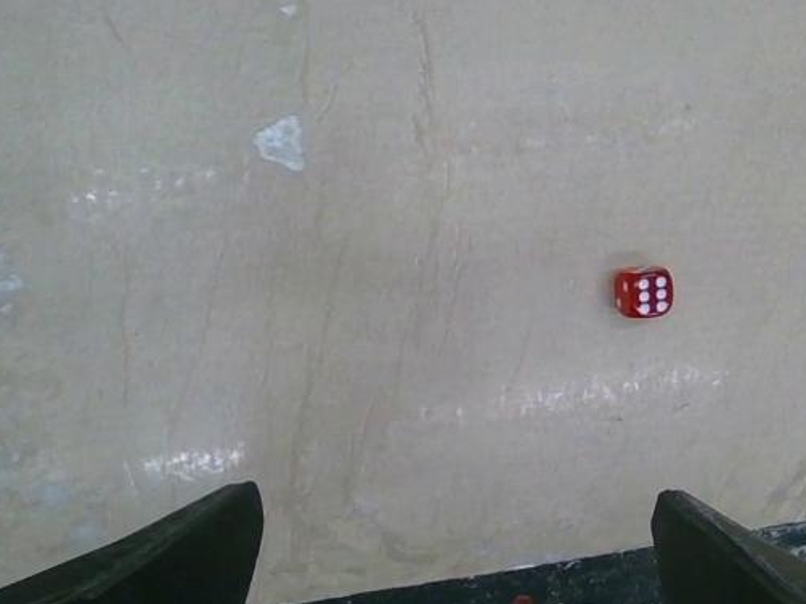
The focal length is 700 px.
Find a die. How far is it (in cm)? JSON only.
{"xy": [641, 293], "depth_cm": 26.0}
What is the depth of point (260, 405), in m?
0.261
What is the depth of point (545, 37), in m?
0.243
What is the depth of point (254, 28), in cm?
22.5
